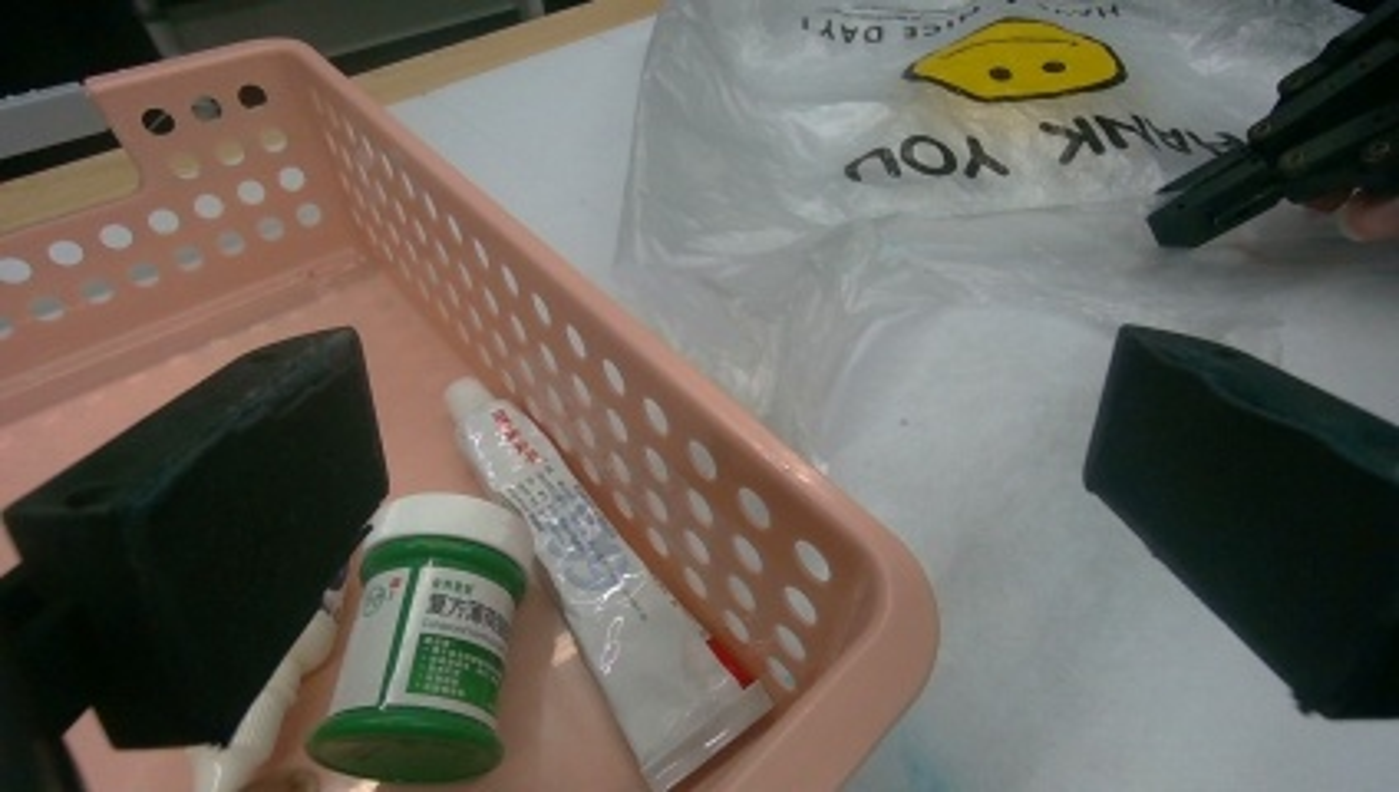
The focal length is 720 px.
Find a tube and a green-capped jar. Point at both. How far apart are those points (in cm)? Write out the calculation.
Tube: pixel (598, 572), depth ~ 18.6 cm
Green-capped jar: pixel (427, 648), depth ~ 14.9 cm
Offset across the image ~ 3.2 cm
Depth offset = 18.6 - 14.9 = 3.7 cm
Straight-line distance = sqrt(offset across the image**2 + depth offset**2) = sqrt(3.2**2 + 3.7**2) = 4.9 cm
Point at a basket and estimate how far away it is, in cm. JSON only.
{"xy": [727, 480], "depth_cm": 13.9}
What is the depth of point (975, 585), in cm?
19.5
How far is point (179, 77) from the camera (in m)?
0.233
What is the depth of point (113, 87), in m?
0.225
